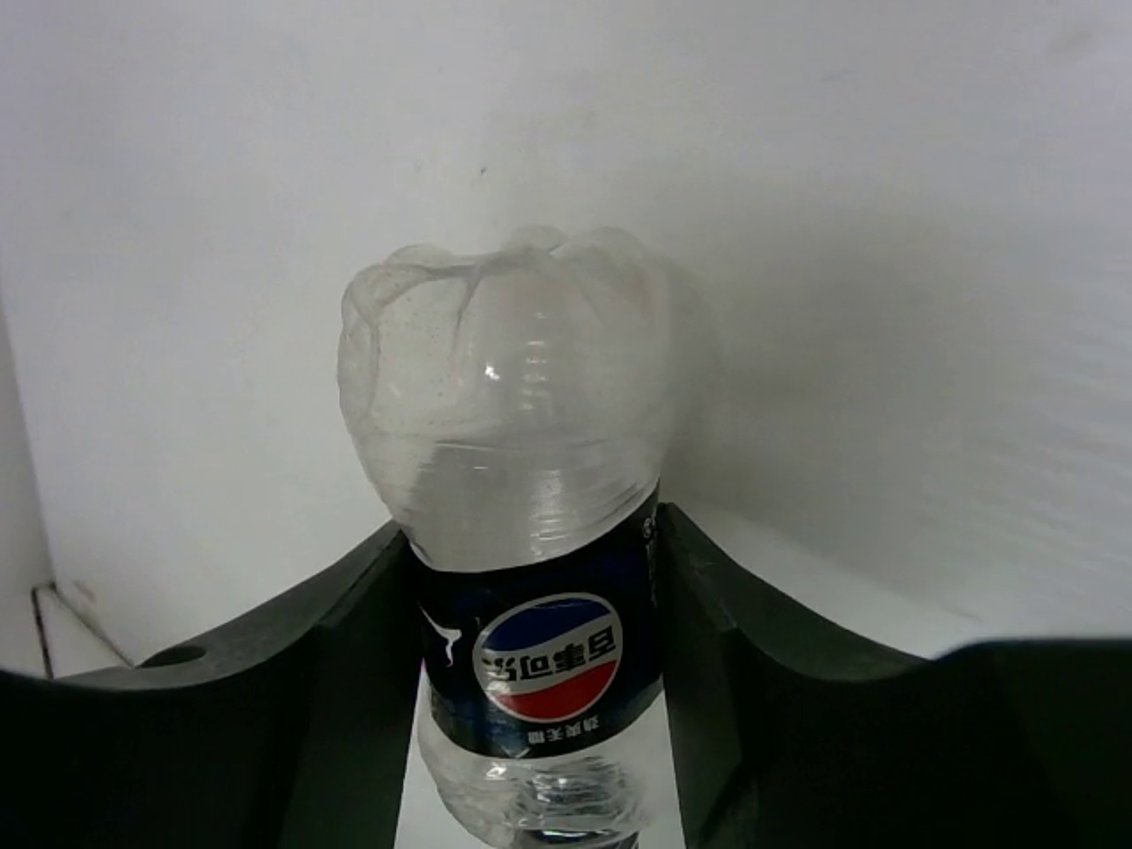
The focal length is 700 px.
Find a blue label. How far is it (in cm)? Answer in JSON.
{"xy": [540, 653], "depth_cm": 11.3}
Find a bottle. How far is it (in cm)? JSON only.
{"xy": [504, 375], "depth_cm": 11.7}
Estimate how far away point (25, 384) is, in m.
0.40
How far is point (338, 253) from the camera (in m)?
0.22
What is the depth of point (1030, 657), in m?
0.03
